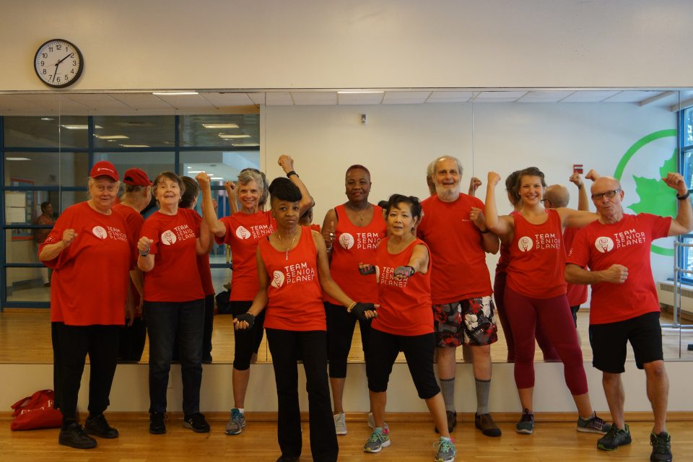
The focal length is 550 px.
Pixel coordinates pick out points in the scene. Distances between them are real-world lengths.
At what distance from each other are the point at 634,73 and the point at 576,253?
1.68m

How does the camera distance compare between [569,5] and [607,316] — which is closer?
[607,316]

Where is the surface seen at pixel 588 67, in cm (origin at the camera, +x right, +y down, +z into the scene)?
(177, -119, 403)

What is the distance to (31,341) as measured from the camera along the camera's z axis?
405 cm

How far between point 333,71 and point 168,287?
6.27ft

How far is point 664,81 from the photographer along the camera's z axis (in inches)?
159

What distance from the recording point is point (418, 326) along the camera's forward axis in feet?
9.96

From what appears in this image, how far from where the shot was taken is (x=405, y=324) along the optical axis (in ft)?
9.98

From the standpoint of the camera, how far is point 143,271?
12.0 feet

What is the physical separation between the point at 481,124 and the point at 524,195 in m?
0.77

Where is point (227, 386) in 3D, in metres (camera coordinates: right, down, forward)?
(-0.84, 1.10, 3.89)

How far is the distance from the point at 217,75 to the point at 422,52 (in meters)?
1.51

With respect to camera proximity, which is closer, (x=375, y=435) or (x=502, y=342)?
(x=375, y=435)

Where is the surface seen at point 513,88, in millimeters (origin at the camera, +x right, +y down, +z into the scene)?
(1226, -1046, 4047)

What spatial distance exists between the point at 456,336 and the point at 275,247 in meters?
1.36

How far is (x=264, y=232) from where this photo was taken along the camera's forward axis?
3.60 meters

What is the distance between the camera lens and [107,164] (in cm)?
346

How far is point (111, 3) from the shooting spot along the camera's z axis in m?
4.02

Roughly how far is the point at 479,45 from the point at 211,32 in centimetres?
196

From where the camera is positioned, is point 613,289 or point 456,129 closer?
point 613,289

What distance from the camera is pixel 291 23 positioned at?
402cm
